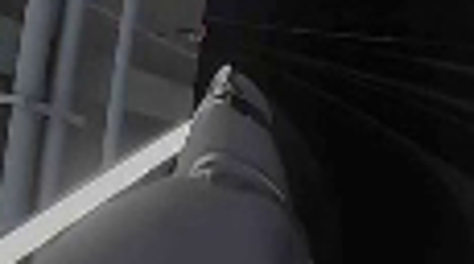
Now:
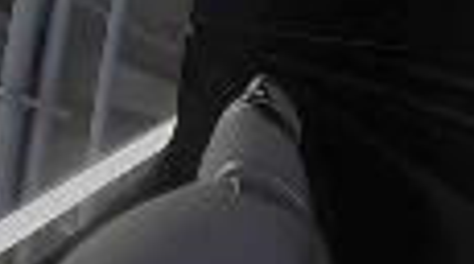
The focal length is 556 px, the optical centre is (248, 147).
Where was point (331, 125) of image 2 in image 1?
[349, 123]
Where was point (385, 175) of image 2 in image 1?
[404, 171]
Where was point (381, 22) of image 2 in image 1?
[396, 17]
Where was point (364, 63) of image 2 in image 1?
[381, 60]
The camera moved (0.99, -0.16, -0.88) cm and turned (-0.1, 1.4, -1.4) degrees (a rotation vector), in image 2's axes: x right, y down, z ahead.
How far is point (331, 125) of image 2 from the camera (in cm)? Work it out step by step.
In image 1: (349, 123)
Lens distortion: too large to triangulate
Depth ~ 132.6 cm
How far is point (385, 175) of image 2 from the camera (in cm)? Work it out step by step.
In image 1: (404, 171)
Lens distortion: too large to triangulate
Depth ~ 121.0 cm
